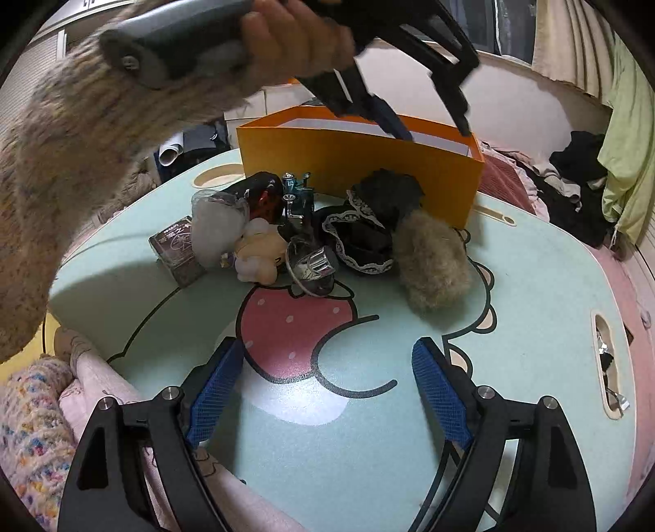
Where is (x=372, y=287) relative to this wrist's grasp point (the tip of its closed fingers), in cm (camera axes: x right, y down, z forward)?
(3.2, -2.5, 2.7)

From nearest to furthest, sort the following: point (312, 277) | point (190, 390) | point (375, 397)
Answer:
1. point (190, 390)
2. point (375, 397)
3. point (312, 277)

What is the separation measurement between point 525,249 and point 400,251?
15.0cm

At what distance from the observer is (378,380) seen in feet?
0.361

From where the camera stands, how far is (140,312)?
0.478ft

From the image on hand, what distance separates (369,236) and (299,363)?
0.092 meters

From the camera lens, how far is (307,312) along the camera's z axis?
0.476 ft

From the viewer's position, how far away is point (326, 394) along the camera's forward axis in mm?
107

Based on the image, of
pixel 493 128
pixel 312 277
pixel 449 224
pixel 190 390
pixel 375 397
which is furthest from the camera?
pixel 493 128

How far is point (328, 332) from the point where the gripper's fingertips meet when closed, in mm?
6

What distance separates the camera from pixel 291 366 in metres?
0.119

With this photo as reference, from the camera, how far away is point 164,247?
0.166 meters

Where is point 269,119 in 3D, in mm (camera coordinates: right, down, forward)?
(-65, -194, 276)

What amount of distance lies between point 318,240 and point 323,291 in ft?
0.115

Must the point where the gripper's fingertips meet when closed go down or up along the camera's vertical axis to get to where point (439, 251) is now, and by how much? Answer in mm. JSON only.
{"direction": "up", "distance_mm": 47}

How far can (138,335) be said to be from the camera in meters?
0.131

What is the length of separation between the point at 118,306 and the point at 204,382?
13.7cm

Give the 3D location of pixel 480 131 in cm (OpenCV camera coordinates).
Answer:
(90.5, -78.0, 104.1)

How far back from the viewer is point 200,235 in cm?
15.1

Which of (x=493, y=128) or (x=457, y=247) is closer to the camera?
(x=457, y=247)

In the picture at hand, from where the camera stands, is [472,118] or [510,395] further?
[472,118]

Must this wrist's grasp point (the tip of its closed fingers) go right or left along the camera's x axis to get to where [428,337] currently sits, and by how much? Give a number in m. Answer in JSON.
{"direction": "right", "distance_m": 0.049}

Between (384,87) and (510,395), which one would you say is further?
(384,87)

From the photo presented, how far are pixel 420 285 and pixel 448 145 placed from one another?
254mm

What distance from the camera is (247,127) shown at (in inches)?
9.17

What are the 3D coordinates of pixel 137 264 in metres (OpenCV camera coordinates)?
(-0.166, -0.004, 0.183)

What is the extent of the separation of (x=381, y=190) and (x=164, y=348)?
17.8 cm
